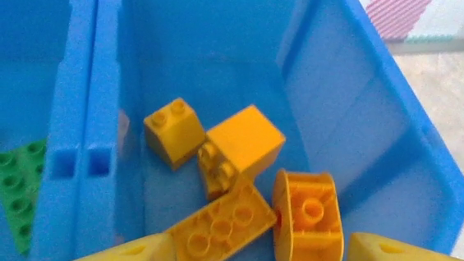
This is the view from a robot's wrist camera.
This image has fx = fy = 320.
> Would you disagree or agree that, from the camera's view, the yellow brick at 174,132 is not on the gripper's left?
(a) disagree
(b) agree
a
> If the green brick at 20,164 were pushed straight toward the yellow brick at 174,132, which way would it move from the camera's view, left or right?
(a) left
(b) right
b
